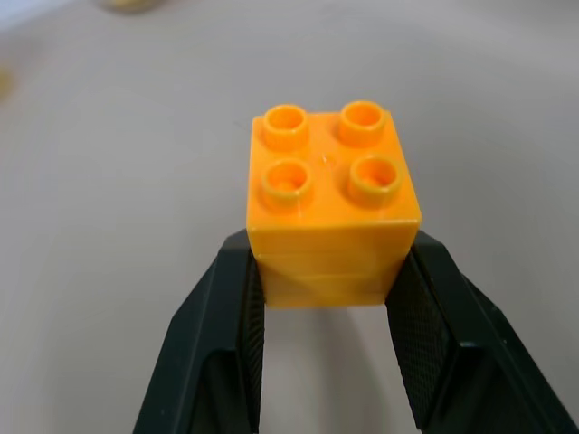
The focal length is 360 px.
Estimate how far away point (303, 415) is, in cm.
10.0
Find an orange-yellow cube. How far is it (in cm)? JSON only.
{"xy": [335, 217], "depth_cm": 6.6}
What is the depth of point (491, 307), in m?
0.063
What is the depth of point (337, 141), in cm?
7.7
